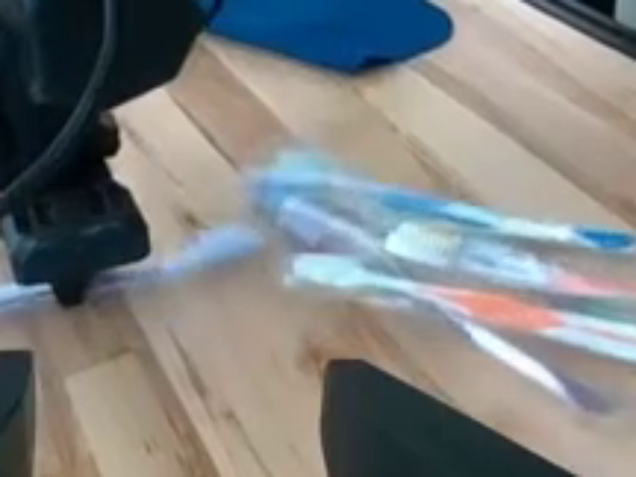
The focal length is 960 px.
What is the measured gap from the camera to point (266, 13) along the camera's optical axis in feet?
2.221

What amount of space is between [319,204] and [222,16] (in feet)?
0.769

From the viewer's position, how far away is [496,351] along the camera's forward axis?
0.416 m

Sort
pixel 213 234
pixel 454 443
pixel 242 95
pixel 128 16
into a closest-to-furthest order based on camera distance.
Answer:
pixel 454 443 → pixel 128 16 → pixel 213 234 → pixel 242 95

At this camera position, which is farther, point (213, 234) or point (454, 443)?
point (213, 234)

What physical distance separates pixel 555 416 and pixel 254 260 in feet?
0.531

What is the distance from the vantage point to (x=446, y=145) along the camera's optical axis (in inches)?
21.12

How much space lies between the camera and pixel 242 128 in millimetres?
577

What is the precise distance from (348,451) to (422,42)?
543mm

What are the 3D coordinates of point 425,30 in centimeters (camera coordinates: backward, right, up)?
(-63.3, 6.3, 13.1)

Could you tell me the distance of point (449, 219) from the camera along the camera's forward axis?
1.587 feet

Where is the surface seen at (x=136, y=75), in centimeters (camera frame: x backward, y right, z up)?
(-33.0, -6.4, 5.7)

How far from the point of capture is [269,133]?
1.862 ft

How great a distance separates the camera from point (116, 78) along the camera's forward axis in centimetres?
32.4

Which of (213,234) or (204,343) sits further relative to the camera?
(213,234)

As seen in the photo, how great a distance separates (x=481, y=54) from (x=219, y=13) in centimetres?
19.1

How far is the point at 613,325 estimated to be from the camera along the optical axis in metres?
0.420

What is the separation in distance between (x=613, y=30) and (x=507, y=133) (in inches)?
4.59

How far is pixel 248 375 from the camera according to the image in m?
0.421

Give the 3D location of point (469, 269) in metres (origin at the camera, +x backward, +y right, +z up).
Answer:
(-0.456, 0.065, -0.014)

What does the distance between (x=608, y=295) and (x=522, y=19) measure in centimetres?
25.2

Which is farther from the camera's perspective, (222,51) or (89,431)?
(222,51)

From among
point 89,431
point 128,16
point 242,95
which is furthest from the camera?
point 242,95
